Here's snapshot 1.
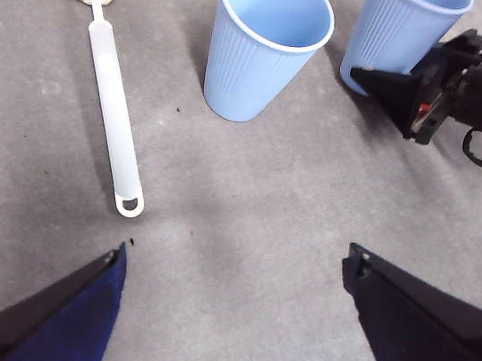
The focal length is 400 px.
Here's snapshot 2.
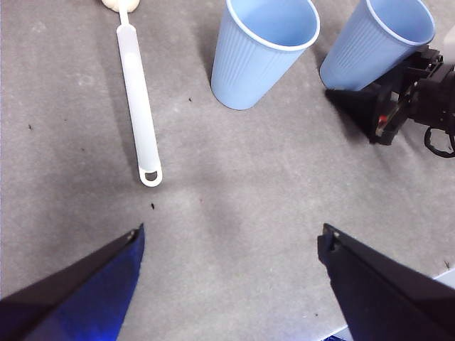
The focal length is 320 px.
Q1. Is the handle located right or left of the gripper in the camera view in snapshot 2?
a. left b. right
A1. a. left

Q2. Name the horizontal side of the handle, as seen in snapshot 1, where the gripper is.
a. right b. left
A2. a. right

